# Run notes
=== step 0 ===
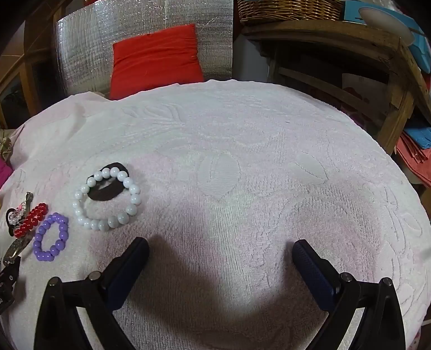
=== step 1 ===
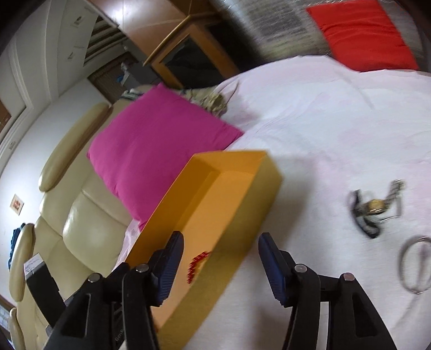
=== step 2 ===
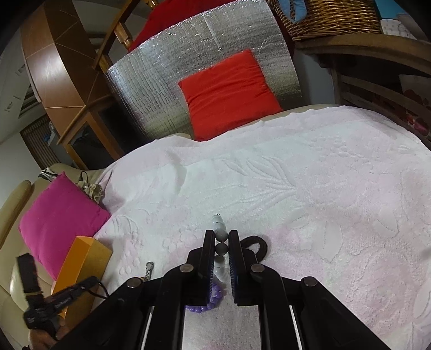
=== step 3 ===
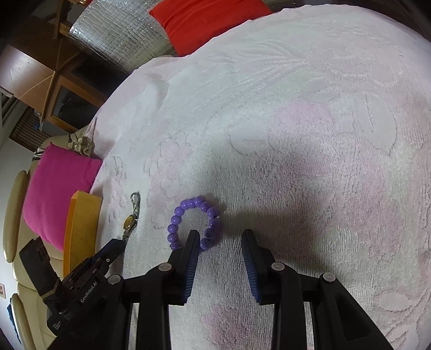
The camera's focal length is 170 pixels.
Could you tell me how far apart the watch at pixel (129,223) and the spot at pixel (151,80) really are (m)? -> approx. 0.372 meters
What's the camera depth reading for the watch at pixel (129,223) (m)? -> approx. 0.221 meters
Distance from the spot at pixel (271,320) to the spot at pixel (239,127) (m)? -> approx. 0.160 meters
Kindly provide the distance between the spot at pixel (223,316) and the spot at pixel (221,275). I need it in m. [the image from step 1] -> approx. 0.059 meters
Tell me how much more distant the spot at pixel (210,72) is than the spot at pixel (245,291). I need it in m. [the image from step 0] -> approx. 0.719 meters
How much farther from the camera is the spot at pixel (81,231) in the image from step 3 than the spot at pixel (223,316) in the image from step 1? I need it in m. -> 0.103 meters
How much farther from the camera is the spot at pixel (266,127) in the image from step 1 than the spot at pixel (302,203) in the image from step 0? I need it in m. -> 0.267 meters
